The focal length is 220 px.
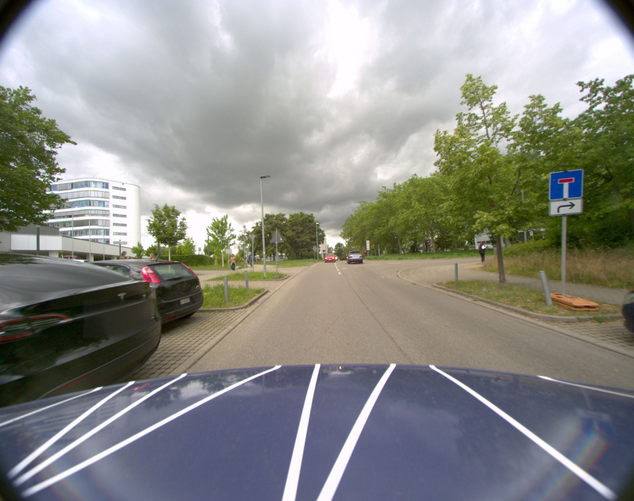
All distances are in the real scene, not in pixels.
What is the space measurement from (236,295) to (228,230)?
19810 millimetres

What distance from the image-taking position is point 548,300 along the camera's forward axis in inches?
243

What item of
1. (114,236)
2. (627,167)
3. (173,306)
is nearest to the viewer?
(173,306)

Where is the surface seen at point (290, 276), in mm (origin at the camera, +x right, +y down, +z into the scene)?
(-1931, 1606, 15552)

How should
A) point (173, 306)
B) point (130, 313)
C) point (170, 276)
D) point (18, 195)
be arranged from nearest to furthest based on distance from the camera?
point (130, 313)
point (173, 306)
point (170, 276)
point (18, 195)

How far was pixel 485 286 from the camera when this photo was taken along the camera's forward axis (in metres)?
8.72

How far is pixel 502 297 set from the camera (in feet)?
21.7

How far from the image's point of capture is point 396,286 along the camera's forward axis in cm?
1082

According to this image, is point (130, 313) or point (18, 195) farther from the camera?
point (18, 195)

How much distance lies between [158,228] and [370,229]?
3977 cm

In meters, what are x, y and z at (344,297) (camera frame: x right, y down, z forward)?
(0.99, 1.71, 8.52)

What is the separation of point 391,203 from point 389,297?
36.8 m

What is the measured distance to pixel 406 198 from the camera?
35514 millimetres

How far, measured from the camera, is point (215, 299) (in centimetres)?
720

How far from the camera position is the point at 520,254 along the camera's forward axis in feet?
34.2

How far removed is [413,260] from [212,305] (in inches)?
1155

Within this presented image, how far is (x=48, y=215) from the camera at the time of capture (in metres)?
14.7

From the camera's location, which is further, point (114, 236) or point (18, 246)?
point (114, 236)

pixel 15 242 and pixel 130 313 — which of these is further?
pixel 15 242

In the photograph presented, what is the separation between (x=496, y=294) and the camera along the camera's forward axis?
691 cm

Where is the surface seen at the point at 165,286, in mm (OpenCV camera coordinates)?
(-3153, 680, 4585)

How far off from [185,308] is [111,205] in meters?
103

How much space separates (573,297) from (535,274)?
9.90 feet
